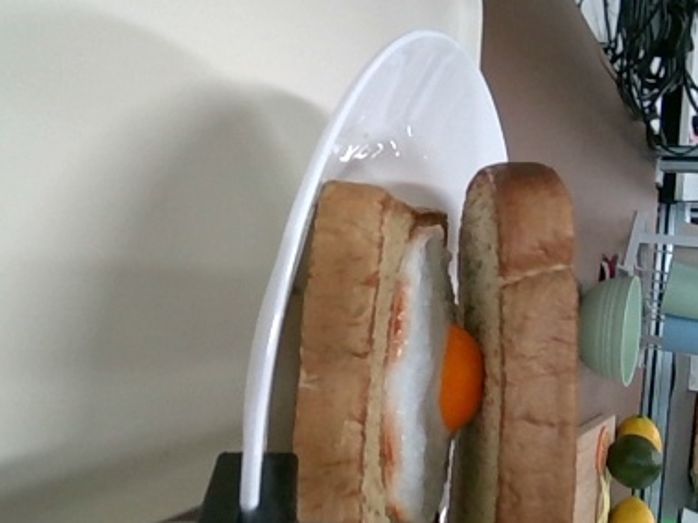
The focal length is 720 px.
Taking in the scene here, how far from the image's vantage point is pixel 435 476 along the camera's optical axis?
192 mm

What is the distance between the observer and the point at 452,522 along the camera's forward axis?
0.640ft

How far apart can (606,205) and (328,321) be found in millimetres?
810

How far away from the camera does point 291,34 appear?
27.8 cm

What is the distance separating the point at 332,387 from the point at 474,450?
4.9 cm

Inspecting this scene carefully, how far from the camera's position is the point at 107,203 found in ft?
0.670

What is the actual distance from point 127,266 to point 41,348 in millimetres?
37

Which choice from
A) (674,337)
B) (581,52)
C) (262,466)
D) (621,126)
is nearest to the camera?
(262,466)

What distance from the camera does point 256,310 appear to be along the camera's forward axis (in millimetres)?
273

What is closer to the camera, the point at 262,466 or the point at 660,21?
the point at 262,466

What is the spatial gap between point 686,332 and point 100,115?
1023 mm

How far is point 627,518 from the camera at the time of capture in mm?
1040

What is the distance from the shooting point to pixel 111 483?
0.215m

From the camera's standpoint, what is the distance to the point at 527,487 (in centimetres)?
17.2

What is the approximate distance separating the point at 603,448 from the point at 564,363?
0.805 metres

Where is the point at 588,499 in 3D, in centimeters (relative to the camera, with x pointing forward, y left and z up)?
(85.3, -27.4, -27.4)

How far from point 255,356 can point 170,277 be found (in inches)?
3.86

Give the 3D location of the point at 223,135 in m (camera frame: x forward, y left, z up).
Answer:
(0.247, 0.044, 0.044)

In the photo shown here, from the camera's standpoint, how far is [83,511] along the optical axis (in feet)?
0.676

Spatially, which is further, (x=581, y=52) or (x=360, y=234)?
(x=581, y=52)

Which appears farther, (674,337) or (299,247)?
(674,337)

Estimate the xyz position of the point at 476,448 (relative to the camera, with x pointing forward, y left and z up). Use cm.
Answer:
(18.4, -3.2, -4.7)

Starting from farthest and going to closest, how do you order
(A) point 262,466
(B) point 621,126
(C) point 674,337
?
(C) point 674,337
(B) point 621,126
(A) point 262,466
